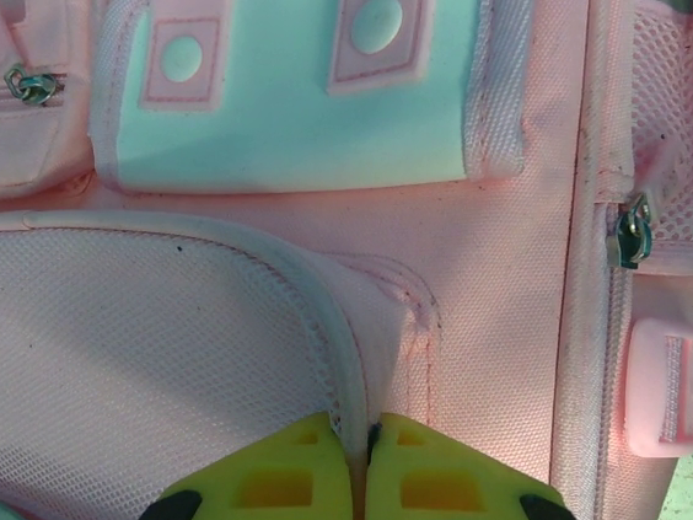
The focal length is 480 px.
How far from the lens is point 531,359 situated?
4.59 inches

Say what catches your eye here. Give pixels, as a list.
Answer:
- backpack (144, 327)
- small zipper slider (633, 231)

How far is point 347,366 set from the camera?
8.0 centimetres

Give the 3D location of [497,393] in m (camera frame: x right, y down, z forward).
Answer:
(0.037, 0.033, 0.117)

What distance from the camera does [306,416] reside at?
0.280 feet

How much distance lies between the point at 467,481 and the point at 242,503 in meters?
0.031

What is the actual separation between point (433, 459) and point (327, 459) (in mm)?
16

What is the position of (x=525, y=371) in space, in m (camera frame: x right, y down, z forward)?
(0.044, 0.028, 0.117)

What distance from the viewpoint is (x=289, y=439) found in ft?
0.257

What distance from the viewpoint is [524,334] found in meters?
0.117

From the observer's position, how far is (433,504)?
0.070 metres

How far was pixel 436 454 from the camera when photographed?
72 mm

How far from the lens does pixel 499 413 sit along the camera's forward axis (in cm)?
11.8
